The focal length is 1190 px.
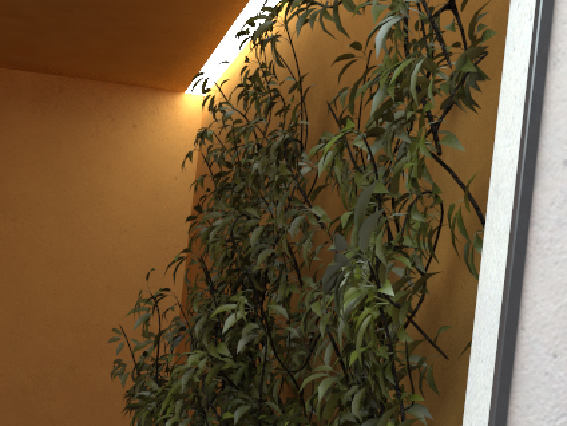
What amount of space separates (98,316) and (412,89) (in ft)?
18.2

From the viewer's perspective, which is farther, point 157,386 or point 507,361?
point 157,386

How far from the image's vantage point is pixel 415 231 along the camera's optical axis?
83.0 inches

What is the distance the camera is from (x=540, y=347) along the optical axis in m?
1.65

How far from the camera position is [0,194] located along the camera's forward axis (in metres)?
7.08

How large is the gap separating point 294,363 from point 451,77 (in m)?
1.17

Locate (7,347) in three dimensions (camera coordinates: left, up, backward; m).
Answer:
(1.67, -0.81, -7.02)

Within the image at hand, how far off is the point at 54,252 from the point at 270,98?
12.8 ft

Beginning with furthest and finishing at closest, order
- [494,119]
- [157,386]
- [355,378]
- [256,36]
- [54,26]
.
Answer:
1. [54,26]
2. [157,386]
3. [256,36]
4. [494,119]
5. [355,378]

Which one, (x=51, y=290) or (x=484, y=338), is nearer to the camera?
(x=484, y=338)

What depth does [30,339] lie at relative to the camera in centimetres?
705

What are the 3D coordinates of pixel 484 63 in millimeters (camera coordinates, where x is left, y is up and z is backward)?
(-422, 313, -2618)

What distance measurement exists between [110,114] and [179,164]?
1.71 feet

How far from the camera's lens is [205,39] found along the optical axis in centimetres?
596

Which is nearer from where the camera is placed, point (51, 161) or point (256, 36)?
point (256, 36)

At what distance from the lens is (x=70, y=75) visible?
23.5 ft

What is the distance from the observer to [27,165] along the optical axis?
281 inches

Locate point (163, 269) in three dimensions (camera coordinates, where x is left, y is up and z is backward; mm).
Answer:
(735, -348, -7256)

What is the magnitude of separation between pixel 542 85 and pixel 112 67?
538 cm

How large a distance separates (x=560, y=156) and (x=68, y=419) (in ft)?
19.0

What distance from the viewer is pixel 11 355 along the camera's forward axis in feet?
23.0

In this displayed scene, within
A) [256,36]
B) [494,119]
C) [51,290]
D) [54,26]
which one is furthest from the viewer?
[51,290]

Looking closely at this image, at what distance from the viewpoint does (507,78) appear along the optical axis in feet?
5.83
